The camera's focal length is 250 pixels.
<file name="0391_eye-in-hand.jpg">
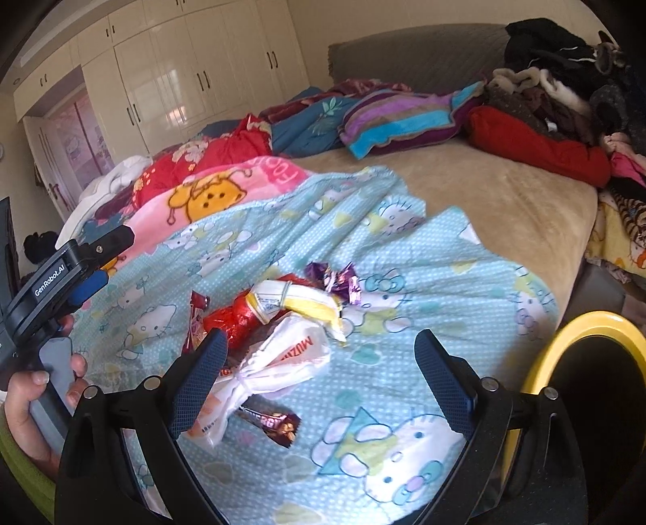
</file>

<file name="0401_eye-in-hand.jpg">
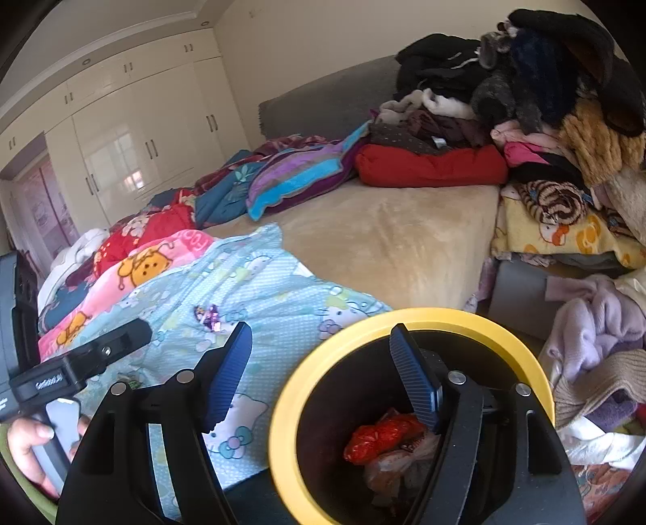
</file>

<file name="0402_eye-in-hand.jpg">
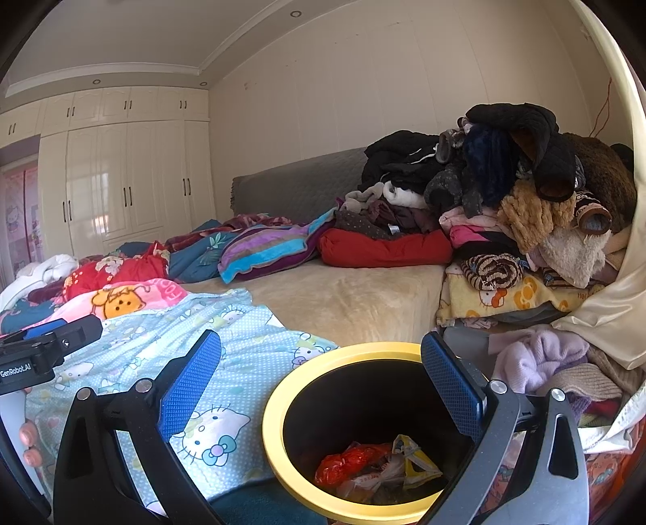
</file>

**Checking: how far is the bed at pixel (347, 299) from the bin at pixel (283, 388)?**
0.376 meters

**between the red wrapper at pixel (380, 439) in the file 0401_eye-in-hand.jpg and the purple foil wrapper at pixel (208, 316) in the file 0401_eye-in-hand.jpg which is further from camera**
the purple foil wrapper

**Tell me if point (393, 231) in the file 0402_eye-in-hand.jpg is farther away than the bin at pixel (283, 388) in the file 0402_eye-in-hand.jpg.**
yes

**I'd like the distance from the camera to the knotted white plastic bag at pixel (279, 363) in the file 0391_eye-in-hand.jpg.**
0.199 meters

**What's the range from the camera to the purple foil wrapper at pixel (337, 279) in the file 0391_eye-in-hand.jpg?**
0.298 meters

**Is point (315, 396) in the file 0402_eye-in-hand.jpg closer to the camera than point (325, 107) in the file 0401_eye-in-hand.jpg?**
yes

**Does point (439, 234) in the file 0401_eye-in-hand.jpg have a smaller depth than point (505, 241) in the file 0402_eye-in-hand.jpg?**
yes

